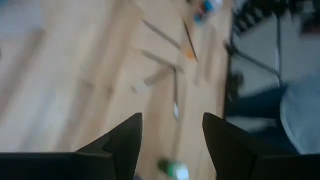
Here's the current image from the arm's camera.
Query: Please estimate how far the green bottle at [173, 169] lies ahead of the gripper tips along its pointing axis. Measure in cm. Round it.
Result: 15cm
